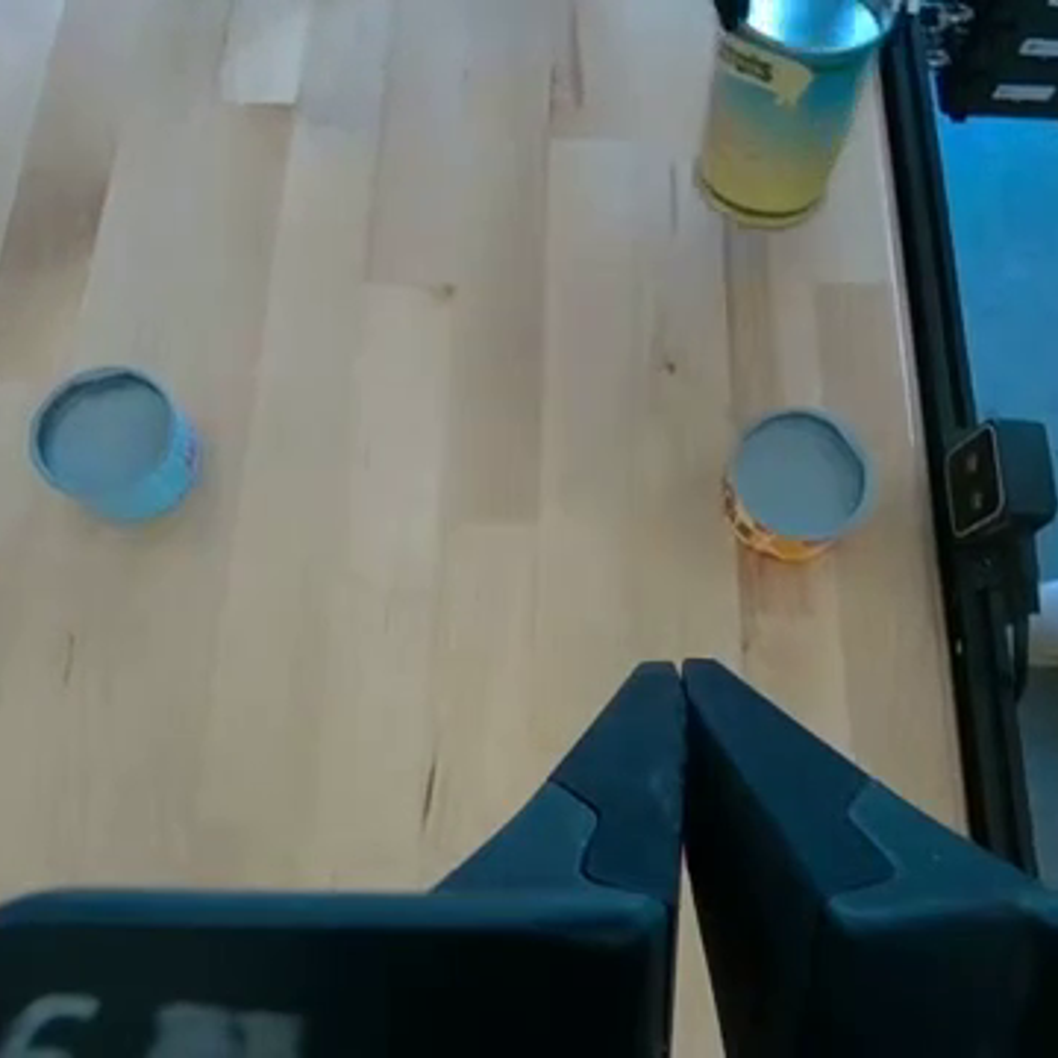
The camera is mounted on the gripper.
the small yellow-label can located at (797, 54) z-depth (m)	0.393
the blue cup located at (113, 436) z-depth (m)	0.433
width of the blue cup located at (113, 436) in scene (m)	0.073
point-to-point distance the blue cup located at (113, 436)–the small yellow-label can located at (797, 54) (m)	0.344
